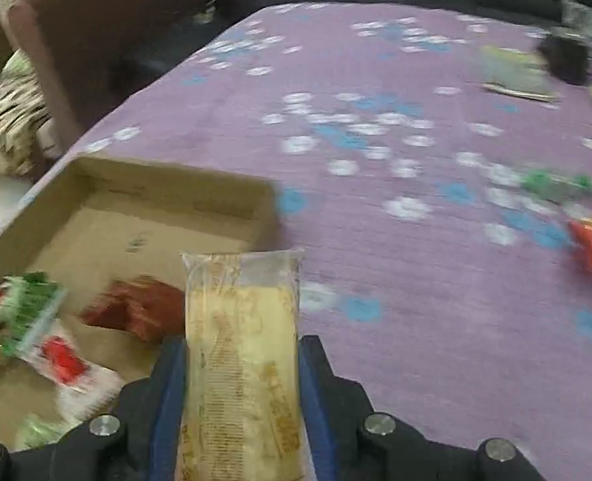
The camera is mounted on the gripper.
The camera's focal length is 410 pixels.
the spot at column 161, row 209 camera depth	0.303 m
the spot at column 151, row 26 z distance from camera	1.314 m
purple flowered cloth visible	1
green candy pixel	column 558, row 185
